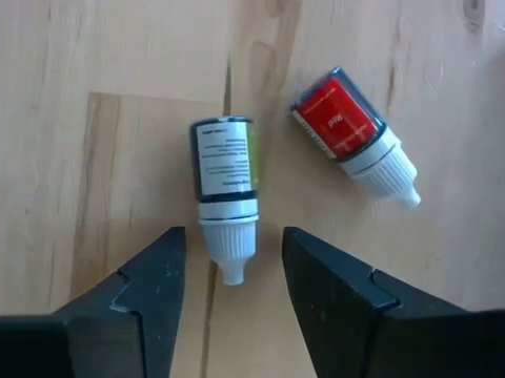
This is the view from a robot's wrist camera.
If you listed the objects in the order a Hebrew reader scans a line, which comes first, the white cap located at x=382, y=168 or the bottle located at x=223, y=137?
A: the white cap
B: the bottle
A: the white cap
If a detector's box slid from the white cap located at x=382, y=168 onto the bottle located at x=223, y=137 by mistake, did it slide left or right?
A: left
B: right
A: left
